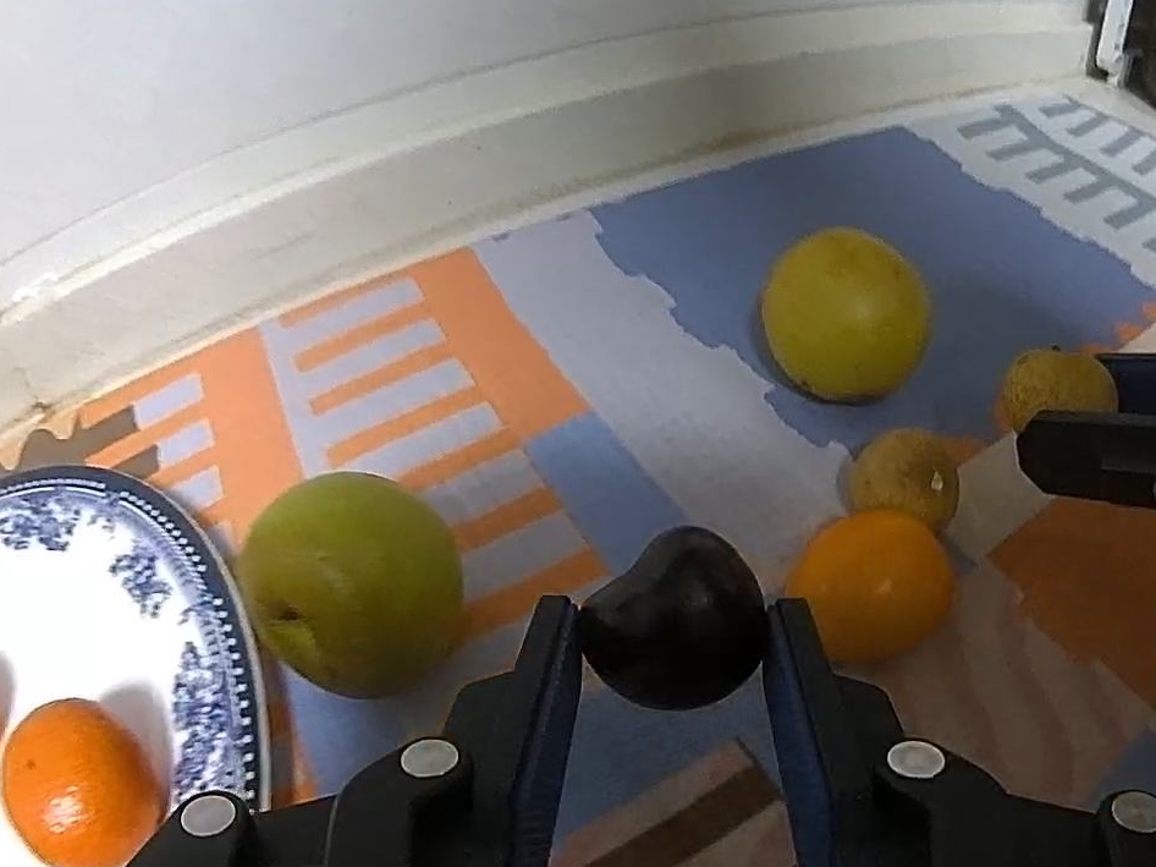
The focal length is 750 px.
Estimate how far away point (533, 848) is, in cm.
7.4
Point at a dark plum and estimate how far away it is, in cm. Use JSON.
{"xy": [672, 636], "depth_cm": 11.2}
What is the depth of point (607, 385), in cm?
22.9
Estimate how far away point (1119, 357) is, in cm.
15.9
